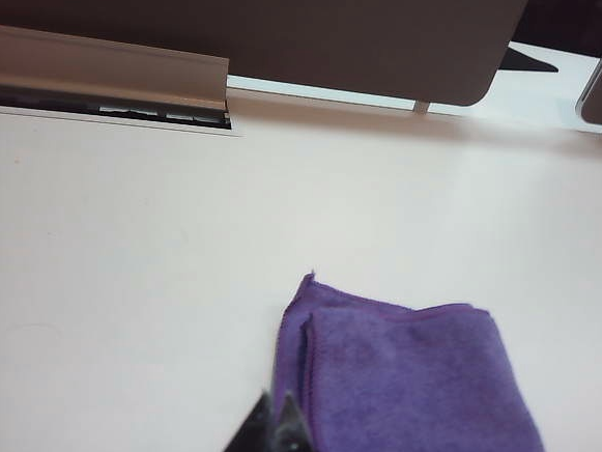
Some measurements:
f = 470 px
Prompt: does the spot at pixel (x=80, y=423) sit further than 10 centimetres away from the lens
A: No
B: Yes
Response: B: Yes

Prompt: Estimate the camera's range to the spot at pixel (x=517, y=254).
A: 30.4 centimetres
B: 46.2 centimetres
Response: B: 46.2 centimetres

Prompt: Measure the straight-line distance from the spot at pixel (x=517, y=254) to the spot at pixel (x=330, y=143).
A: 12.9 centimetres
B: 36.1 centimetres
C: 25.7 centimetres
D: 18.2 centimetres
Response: C: 25.7 centimetres

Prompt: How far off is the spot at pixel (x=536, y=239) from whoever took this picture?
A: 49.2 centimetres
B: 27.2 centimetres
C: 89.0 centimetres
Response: A: 49.2 centimetres

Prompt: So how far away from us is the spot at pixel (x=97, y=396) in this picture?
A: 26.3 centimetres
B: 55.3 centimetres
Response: A: 26.3 centimetres

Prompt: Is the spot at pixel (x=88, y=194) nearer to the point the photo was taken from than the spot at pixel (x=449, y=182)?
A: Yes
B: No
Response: A: Yes

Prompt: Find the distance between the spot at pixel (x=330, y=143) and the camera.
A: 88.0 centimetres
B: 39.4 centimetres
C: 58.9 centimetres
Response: C: 58.9 centimetres

